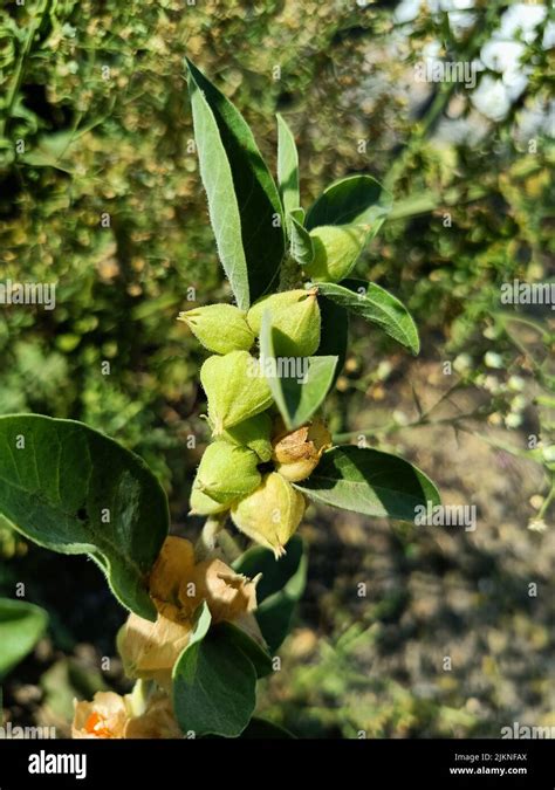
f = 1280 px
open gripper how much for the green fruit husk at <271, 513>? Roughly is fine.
15mm
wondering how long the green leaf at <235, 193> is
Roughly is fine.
55mm
